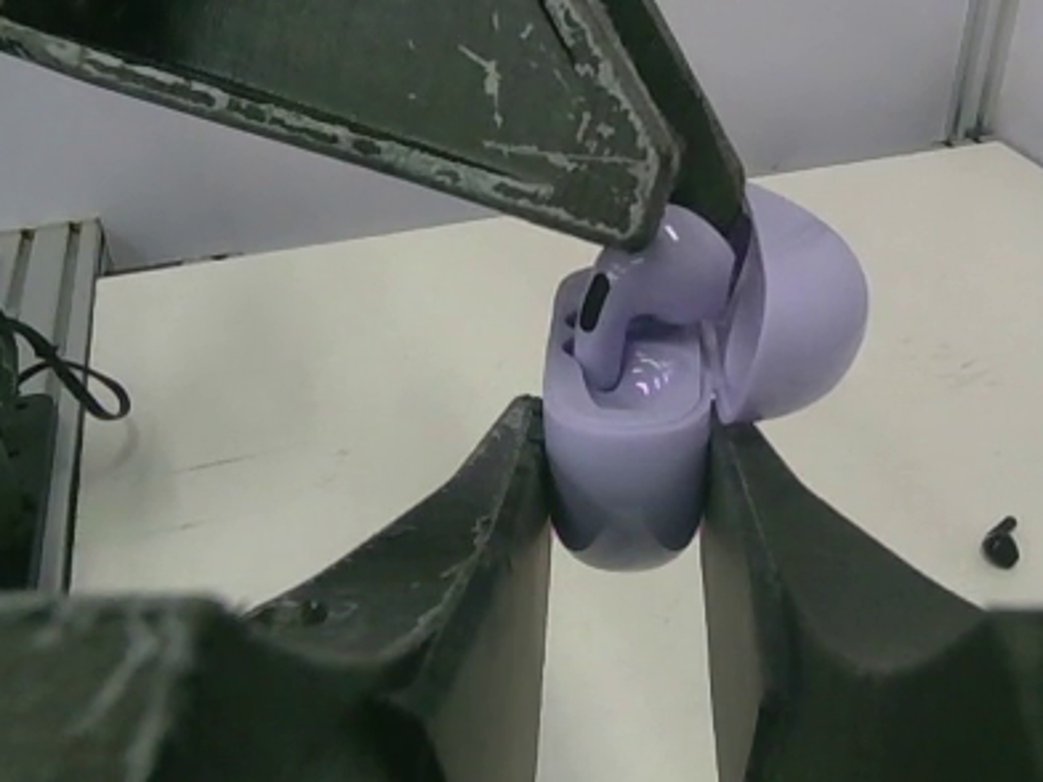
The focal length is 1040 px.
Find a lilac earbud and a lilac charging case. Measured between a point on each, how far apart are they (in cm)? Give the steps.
Lilac earbud: pixel (674, 280), depth: about 12.4 cm
Lilac charging case: pixel (626, 445), depth: about 11.7 cm
Difference in the image plane: about 1.9 cm
Depth difference = 12.4 - 11.7 = 0.7 cm
Straight-line distance = sqrt(difference in the image plane^2 + depth difference^2) = sqrt(1.9^2 + 0.7^2) = 2.0 cm
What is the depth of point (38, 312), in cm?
62.6
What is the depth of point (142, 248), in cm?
75.1
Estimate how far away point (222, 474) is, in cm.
50.7
